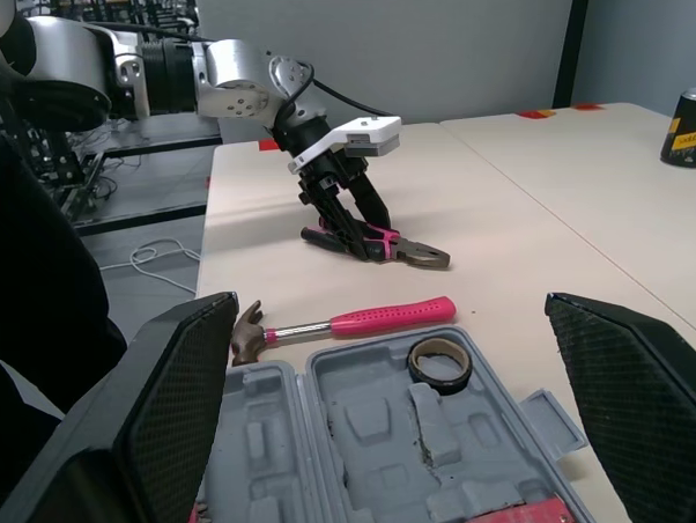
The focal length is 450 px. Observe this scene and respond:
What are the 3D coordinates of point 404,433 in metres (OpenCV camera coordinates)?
(0.034, 0.106, 0.273)

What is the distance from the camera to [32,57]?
31.7 centimetres

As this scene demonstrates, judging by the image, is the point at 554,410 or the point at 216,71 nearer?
the point at 554,410

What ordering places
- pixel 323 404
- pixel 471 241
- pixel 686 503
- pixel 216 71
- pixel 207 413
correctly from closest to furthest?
pixel 686 503 < pixel 207 413 < pixel 323 404 < pixel 216 71 < pixel 471 241

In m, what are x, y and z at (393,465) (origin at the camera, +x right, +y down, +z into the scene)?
(0.026, 0.118, 0.256)

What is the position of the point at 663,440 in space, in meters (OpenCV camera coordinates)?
(0.047, 0.027, 0.065)

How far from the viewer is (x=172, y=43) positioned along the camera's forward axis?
1.219 feet

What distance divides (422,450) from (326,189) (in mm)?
257

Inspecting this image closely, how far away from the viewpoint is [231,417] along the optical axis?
0.292m

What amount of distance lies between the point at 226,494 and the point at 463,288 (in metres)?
0.251

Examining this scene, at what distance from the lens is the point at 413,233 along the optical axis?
1.568 feet

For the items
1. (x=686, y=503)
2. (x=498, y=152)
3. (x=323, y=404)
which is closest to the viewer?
(x=686, y=503)

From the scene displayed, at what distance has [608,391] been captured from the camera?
0.257 feet

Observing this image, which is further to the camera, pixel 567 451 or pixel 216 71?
pixel 216 71

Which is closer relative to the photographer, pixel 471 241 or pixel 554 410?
pixel 554 410

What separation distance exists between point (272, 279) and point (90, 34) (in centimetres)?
24.4

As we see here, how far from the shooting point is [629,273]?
400 mm

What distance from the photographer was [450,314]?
36.2cm

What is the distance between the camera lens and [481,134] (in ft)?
2.407

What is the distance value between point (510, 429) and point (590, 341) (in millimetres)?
207

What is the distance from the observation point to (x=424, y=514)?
0.231 m

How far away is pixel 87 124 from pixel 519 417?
386 millimetres

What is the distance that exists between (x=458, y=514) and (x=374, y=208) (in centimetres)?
30.3
